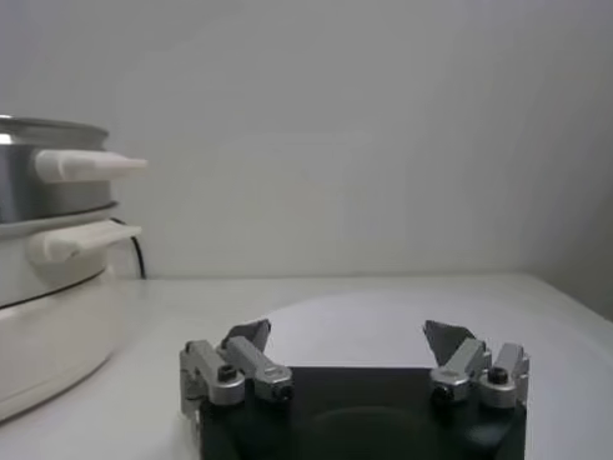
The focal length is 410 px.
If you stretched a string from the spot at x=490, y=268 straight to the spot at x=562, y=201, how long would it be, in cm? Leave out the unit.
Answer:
15.3
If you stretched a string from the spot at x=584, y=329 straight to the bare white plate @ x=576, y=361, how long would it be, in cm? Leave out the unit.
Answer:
12.4
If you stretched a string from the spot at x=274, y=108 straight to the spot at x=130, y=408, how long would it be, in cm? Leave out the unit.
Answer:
45.5
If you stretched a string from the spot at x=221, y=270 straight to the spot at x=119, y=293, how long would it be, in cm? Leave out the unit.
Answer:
27.2
